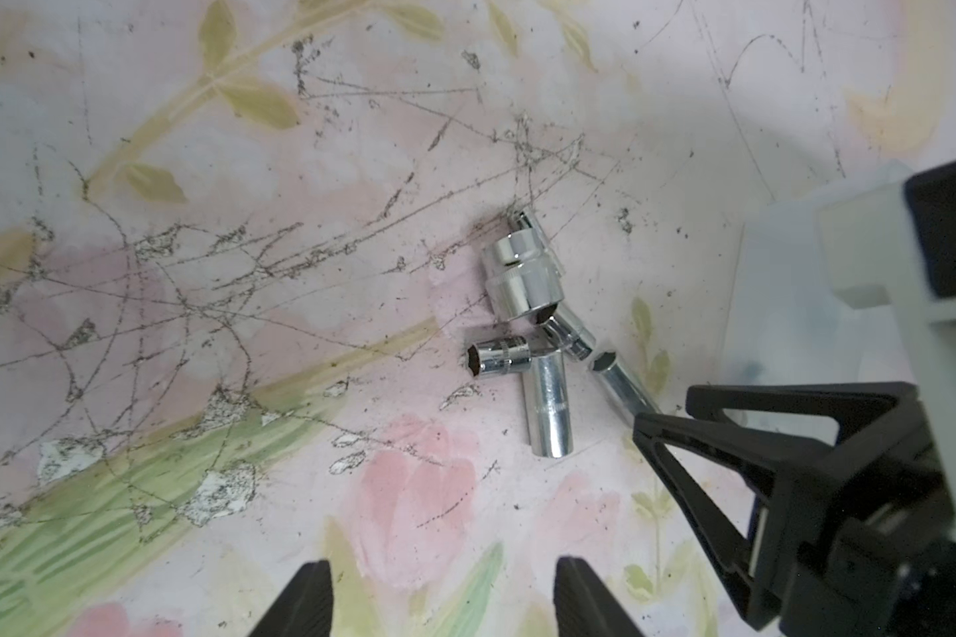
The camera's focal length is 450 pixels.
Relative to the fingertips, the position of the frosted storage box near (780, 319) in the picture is higher.
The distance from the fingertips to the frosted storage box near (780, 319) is 11.5 inches.
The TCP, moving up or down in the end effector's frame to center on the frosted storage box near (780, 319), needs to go 1.2 inches down.
